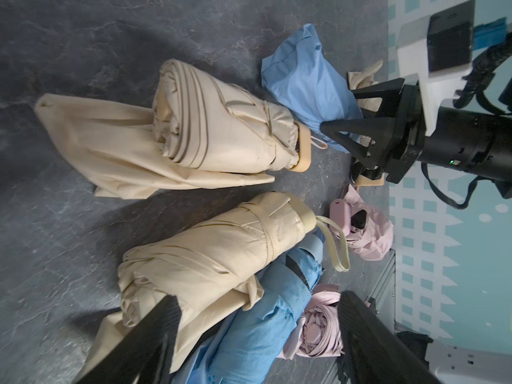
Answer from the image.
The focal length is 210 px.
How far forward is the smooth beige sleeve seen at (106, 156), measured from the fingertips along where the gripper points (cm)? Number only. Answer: 6.2
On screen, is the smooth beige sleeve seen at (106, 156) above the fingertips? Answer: yes
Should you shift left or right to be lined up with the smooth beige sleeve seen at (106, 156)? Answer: left
